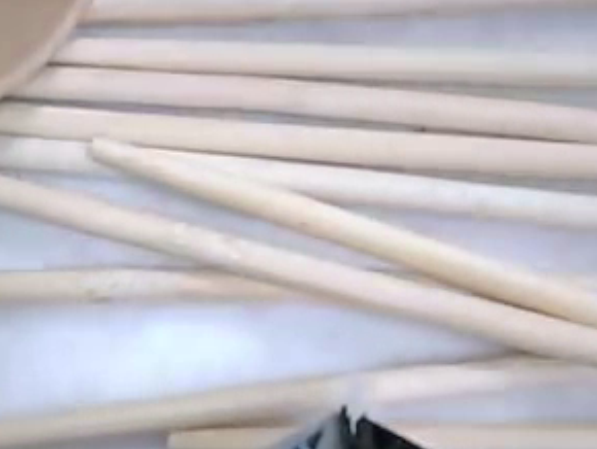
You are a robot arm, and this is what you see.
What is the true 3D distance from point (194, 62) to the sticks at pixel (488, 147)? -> 5.1 cm.
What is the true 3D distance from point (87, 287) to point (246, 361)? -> 2.9 cm.
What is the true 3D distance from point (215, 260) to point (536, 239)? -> 5.1 cm.
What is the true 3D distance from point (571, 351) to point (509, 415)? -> 1.3 cm.
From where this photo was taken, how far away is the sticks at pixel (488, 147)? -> 14.4 cm.
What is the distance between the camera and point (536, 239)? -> 13.9 cm.
